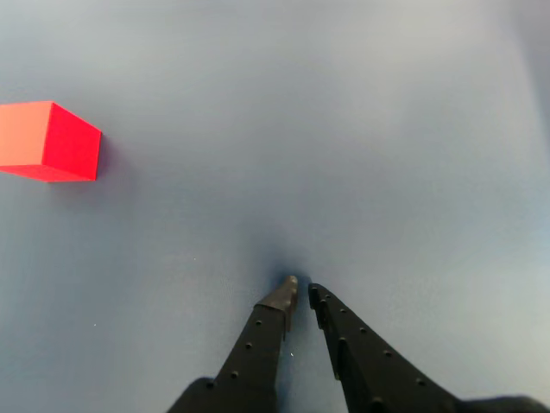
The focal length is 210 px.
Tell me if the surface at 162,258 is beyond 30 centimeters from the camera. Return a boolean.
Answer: false
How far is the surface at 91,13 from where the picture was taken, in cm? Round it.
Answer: About 12 centimeters.
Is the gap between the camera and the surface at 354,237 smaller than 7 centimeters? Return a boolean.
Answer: false
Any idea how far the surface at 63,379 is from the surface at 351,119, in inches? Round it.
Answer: Looks like 9 inches.
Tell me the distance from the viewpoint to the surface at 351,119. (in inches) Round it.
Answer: About 5 inches.
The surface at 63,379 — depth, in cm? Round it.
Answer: It's about 11 centimeters away.
